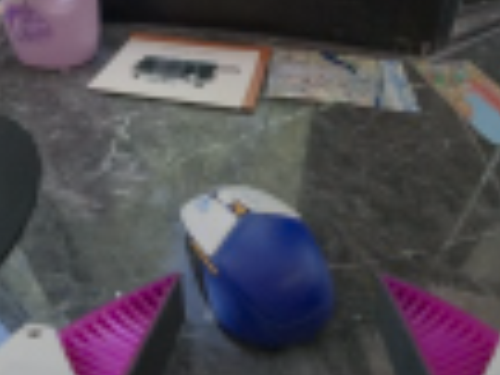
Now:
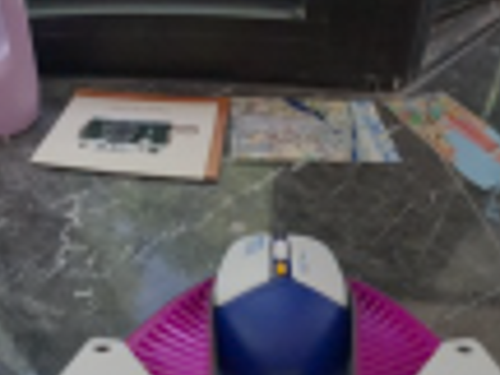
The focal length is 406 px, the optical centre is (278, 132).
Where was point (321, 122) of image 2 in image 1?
[352, 74]
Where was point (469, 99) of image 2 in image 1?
[494, 70]
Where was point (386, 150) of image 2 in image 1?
[408, 102]
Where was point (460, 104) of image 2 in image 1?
[484, 73]
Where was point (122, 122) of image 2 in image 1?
[173, 61]
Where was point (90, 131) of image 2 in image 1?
[143, 67]
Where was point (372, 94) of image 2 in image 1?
[402, 56]
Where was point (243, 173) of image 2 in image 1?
[276, 107]
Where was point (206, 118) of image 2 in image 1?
[248, 62]
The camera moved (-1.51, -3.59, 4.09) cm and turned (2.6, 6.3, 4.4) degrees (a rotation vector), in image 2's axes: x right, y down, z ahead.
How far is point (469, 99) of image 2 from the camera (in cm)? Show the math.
Same point in image 1: (494, 70)
Lens distortion: too large to triangulate
Depth by eye ≈ 46.3 cm
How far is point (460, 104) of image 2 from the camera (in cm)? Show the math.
Same point in image 1: (484, 73)
Lens distortion: too large to triangulate
Depth by eye ≈ 44.6 cm
